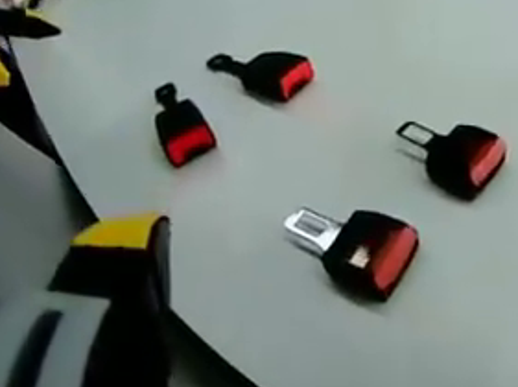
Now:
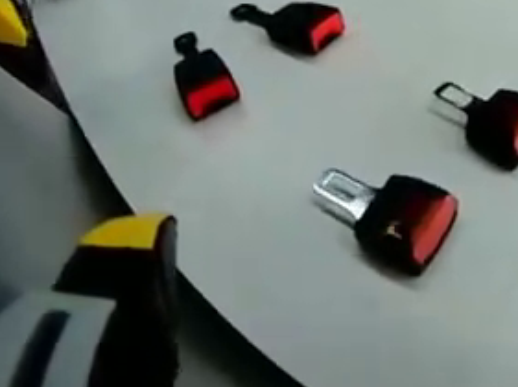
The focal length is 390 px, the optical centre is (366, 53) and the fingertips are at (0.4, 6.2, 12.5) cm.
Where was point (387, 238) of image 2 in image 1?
[350, 267]
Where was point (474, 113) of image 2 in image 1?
[433, 149]
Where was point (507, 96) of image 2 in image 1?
[465, 131]
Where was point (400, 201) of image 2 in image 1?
[363, 234]
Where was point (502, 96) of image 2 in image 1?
[460, 131]
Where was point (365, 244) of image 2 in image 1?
[334, 274]
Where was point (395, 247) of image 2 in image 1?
[359, 276]
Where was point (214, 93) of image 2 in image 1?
[193, 140]
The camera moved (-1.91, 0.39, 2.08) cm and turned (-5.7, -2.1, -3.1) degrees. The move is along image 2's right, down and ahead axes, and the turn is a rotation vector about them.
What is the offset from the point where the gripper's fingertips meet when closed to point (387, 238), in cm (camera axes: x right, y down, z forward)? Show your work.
Match in image 1: (350, 267)
Lens distortion: too large to triangulate
Depth: about 19.6 cm
Right of the camera: about 1.1 cm
Down from the camera: about 10.1 cm
Offset = (right, down, depth) - fingertips = (1.1, 10.1, 19.6) - (0.4, 6.2, 12.5) = (0.7, 3.9, 7.1) cm
Between the fingers? no
